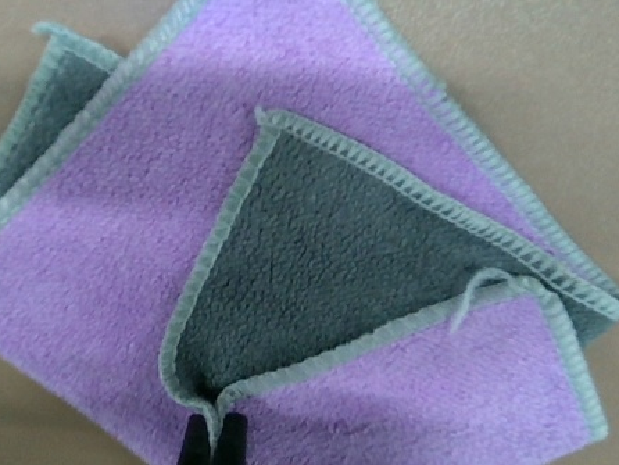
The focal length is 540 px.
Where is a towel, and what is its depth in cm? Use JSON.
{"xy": [113, 258], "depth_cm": 15.3}
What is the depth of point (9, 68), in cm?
14.0
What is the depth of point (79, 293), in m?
0.158
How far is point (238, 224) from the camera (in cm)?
14.5
